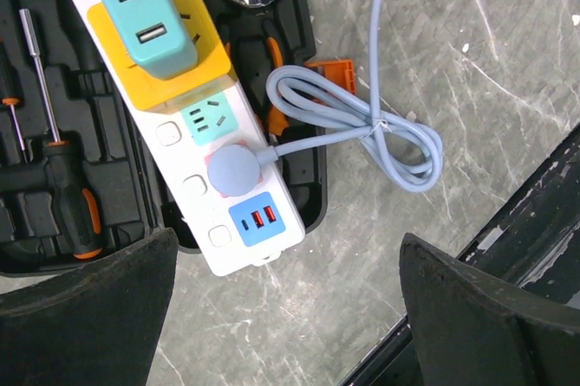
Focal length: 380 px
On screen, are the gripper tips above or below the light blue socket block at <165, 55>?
In the photo, the gripper tips are below the light blue socket block at <165, 55>.
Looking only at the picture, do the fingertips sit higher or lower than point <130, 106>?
In the picture, the fingertips appear lower than point <130, 106>.
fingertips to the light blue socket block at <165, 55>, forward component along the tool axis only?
Looks like 6.8 centimeters.
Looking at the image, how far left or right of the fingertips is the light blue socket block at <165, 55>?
Looks like 5.5 centimeters to the left.
